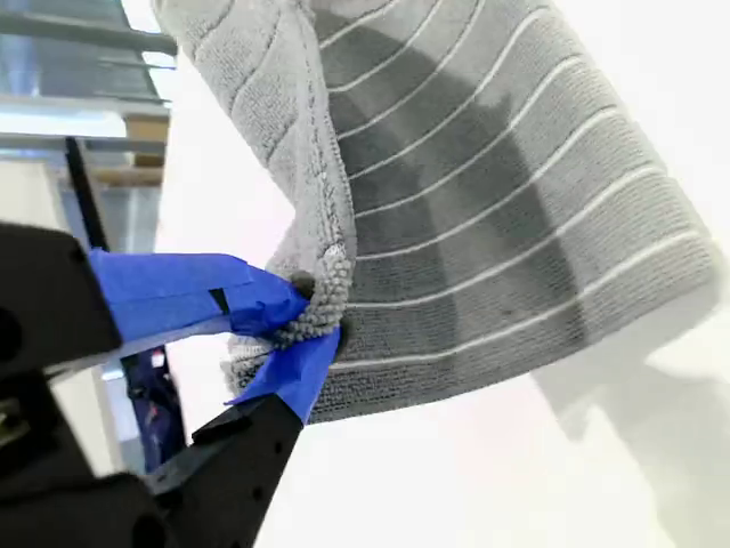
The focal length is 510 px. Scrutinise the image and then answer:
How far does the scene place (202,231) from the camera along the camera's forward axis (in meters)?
0.653

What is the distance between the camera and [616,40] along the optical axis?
18.0 centimetres

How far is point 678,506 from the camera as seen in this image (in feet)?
0.572

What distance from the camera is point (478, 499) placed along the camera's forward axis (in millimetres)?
255

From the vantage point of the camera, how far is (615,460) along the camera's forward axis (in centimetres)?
19.3

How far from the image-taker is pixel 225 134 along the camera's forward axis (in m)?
0.546

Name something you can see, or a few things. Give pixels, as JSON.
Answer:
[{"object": "striped towel", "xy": [503, 206]}]

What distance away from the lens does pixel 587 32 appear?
18.8 cm

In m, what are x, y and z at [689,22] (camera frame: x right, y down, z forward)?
(0.100, -0.079, 0.161)

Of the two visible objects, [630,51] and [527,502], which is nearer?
[630,51]

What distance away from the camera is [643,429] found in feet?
0.599

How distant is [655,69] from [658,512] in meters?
0.151

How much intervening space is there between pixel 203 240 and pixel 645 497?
0.571 metres

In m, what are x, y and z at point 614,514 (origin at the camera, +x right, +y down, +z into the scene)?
(0.092, 0.090, 0.194)

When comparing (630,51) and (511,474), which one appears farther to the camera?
(511,474)

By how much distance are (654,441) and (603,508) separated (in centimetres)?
3.7

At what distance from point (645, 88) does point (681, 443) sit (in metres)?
0.119
